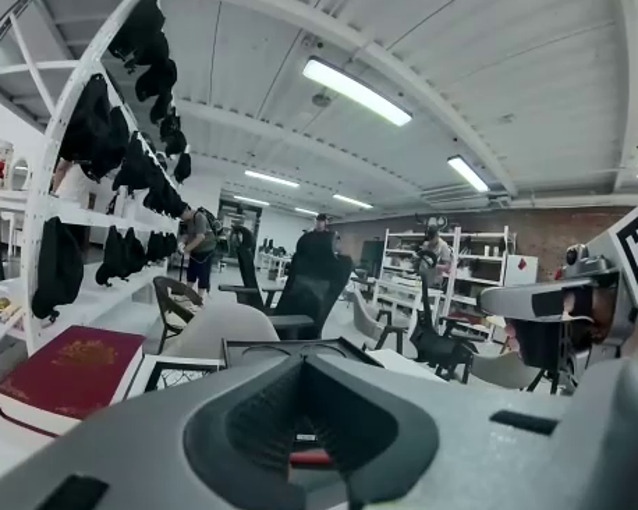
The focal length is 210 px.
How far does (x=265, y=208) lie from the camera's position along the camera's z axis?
459.8 centimetres

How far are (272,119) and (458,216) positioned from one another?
13.553ft

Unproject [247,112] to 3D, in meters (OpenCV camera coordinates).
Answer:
(-0.997, -2.070, 2.566)

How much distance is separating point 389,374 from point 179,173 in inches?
88.42

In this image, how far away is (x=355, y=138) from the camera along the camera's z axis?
3020mm

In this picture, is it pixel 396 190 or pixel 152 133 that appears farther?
pixel 396 190

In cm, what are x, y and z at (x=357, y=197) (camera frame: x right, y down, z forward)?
(93.4, -139.2, 496.1)

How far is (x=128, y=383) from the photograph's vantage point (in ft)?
0.67

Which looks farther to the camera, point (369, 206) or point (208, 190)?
point (369, 206)

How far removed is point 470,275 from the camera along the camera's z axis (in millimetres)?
3594

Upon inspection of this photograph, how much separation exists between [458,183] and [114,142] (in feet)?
16.07

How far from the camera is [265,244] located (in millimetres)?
4663

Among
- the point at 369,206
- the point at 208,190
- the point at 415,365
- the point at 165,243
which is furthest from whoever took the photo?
the point at 369,206

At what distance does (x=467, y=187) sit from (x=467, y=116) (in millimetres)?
2077

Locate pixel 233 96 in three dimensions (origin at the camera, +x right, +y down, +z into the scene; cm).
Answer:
(-108.1, -208.6, 222.0)

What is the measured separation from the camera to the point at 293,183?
14.465 feet

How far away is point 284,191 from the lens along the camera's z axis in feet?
15.18

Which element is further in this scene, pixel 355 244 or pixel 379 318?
pixel 355 244

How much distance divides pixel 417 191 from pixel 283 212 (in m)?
3.04

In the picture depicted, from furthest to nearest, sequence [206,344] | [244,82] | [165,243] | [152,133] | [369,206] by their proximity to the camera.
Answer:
1. [369,206]
2. [244,82]
3. [165,243]
4. [152,133]
5. [206,344]

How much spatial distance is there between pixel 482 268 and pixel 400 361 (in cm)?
407.4

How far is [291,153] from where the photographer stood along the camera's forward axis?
3655 millimetres

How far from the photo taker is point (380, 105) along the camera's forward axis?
1.76 meters
